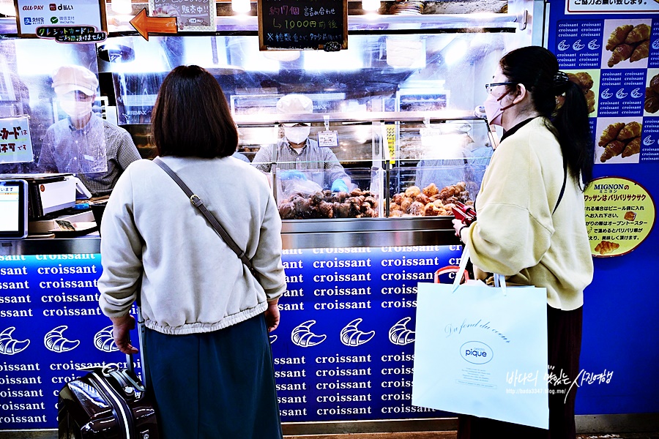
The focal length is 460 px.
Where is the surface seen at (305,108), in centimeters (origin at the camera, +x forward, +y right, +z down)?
(378, -19, -91)

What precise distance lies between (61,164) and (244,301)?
6.11 ft

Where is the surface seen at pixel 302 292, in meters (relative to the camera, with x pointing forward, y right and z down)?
(2.56, -0.15, 0.40)

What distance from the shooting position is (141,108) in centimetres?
392

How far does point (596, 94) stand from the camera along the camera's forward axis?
8.01ft

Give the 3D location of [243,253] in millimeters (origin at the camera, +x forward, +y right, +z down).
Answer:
(1637, -305, 121)

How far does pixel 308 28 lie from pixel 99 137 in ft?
4.76

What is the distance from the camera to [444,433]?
269 centimetres

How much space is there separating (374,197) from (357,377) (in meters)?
1.07

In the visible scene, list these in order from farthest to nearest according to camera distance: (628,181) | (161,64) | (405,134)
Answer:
(161,64), (405,134), (628,181)

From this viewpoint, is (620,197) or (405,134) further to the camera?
(405,134)

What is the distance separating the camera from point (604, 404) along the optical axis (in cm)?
267

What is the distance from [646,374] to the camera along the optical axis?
263 centimetres

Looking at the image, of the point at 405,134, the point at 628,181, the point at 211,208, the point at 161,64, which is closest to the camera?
the point at 211,208

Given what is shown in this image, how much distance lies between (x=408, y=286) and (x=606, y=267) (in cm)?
110

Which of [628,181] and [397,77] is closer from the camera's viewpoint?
[628,181]

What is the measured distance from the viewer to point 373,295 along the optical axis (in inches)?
102

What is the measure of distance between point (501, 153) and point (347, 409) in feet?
5.96

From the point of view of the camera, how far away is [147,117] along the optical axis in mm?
3926

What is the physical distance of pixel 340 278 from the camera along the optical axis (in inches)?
100

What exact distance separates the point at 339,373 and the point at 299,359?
242mm

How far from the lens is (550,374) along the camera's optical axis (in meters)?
1.70

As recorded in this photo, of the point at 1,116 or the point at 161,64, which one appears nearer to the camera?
the point at 1,116
